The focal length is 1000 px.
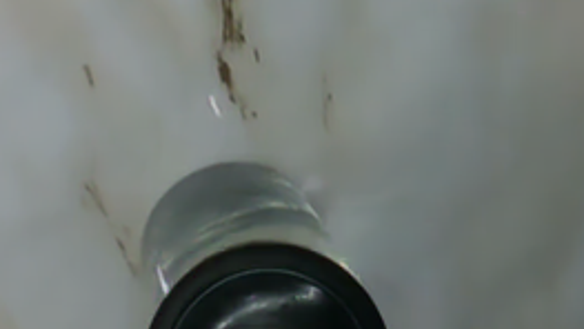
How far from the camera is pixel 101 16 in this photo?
32.7 centimetres

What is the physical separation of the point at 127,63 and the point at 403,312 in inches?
5.99

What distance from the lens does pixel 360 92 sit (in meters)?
0.36

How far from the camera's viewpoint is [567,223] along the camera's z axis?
40.7 centimetres

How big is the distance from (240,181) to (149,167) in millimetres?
33

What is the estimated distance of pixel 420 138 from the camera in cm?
37.5

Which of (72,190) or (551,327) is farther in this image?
(551,327)

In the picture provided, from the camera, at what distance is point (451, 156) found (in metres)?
0.38

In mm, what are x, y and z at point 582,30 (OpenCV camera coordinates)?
(109, -50, 374)

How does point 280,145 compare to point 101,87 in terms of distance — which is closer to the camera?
point 101,87

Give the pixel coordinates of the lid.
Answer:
(265, 312)

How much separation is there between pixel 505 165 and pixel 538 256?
0.149 ft

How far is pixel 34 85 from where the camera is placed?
13.04 inches

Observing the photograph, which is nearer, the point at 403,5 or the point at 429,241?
the point at 403,5

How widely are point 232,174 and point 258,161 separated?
0.44 inches

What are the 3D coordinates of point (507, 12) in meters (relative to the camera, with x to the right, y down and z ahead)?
(0.079, -0.055, 0.363)

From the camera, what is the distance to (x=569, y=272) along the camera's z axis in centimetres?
41.7

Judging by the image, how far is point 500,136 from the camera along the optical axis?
383mm
